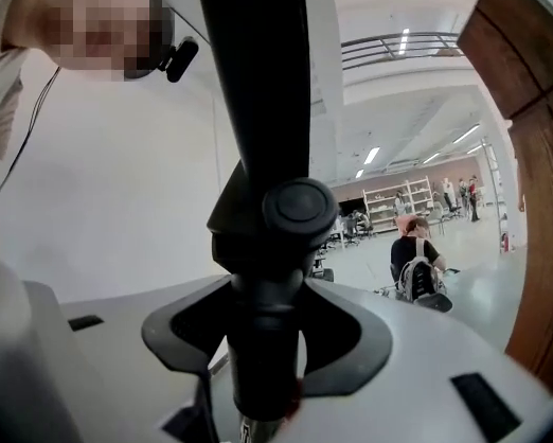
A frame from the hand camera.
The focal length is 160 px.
Question: Tell me the distance from the viewpoint to the point at (217, 154).
Answer: It's about 1.37 metres away.

Question: What's the range from the camera to the point at (407, 135)?
Answer: The depth is 2.93 metres.

Question: Say the depth of the point at (332, 153).
Answer: The camera is 3.77 metres from the point at (332, 153).

Question: State how much farther from the camera the point at (356, 141) is than the point at (200, 223).
Answer: It's 2.12 metres deeper.

Question: What distance separates the point at (414, 192) from the camera?
Answer: Maybe 5.38 metres.

